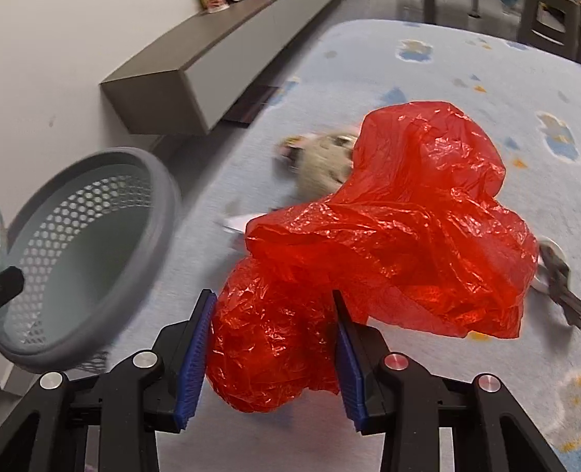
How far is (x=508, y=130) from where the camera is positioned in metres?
0.265

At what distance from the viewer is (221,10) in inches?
35.73

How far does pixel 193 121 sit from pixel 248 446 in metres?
0.750

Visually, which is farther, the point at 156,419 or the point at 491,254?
the point at 491,254

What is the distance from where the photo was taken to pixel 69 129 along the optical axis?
26.28 inches

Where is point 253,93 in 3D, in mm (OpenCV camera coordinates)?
(-144, -575, 1190)

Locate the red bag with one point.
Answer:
(392, 237)

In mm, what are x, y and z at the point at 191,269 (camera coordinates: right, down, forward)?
(-74, 26, 232)

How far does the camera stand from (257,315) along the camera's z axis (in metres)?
0.102

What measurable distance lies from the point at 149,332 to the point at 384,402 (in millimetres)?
188

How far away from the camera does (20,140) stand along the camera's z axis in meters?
0.539

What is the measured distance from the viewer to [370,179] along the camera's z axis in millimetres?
107

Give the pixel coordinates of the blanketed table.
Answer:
(579, 164)

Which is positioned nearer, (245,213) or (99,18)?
(245,213)

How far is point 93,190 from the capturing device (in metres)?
0.360

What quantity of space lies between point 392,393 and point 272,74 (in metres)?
1.414

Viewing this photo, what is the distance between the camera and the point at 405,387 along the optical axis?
66 millimetres

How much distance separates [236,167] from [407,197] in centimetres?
22.2

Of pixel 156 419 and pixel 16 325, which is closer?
pixel 156 419
